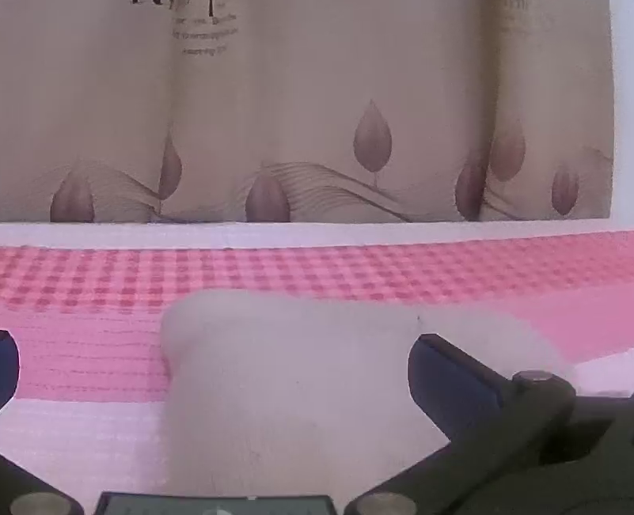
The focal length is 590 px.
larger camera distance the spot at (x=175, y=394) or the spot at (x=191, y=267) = The spot at (x=191, y=267).
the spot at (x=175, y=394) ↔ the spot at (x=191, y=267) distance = 24.7cm.
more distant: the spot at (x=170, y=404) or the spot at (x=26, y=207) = The spot at (x=26, y=207).
